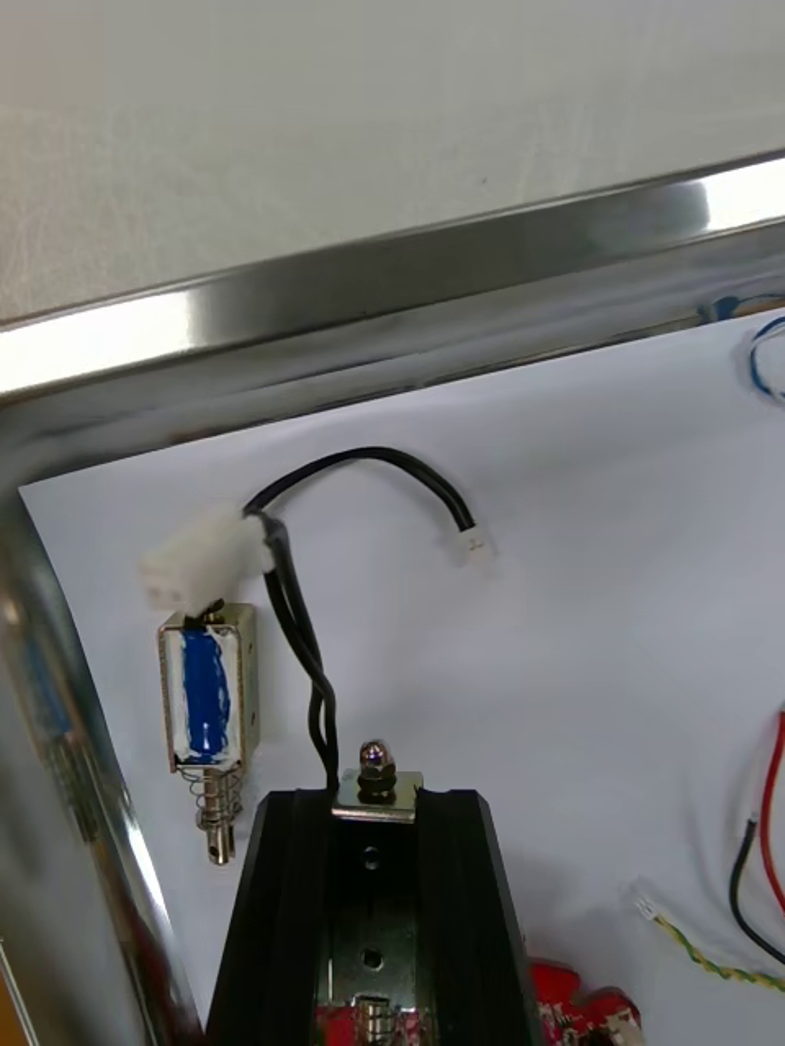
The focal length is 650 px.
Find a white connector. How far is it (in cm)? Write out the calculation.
Position in the image: (211, 558)
Opposite edges: (182, 530), (228, 597)
Size in the image = sqrt((228 - 182)^2 + (597 - 530)^2) = 81 px
Physical size ≈ 1.6 cm
Distance from the camera = focal length * physical size / size in the image = 650 * 1.6 / 81 = 12.8 cm
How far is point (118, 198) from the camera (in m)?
0.12
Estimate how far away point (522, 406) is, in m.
0.13
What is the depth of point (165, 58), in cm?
11.8
